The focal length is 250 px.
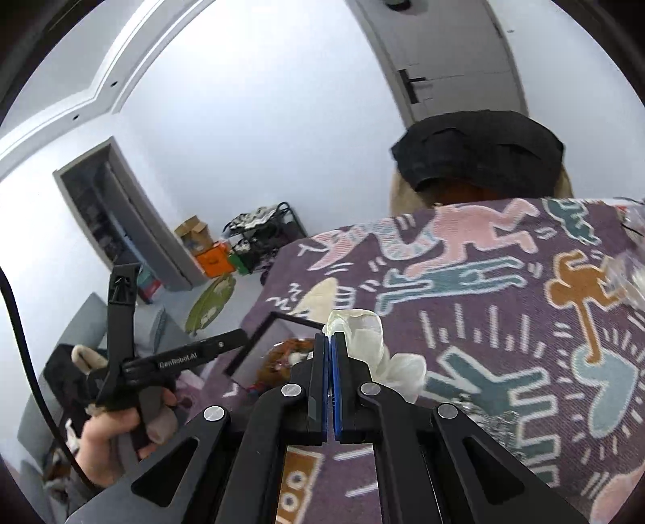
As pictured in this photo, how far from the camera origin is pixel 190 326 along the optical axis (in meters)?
2.060

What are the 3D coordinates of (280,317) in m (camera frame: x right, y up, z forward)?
(-0.066, -0.057, 0.348)

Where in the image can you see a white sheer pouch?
(363,331)

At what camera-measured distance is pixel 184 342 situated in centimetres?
140.3

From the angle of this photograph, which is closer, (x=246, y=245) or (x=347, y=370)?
(x=347, y=370)

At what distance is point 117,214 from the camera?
7.010ft

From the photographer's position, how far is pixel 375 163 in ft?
5.064

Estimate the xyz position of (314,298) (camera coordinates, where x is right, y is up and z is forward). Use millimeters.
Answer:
(-21, -36, 428)

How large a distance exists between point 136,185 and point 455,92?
2858 millimetres

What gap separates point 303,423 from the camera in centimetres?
6.8

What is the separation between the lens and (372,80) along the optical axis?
115.1 cm

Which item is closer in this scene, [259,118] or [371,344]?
[371,344]

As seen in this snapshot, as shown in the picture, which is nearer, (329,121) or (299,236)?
(329,121)

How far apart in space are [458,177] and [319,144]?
1289mm

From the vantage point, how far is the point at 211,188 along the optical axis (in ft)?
6.516

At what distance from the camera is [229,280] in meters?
2.416

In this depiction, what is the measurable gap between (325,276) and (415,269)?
0.168m

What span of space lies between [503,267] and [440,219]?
15.2 cm
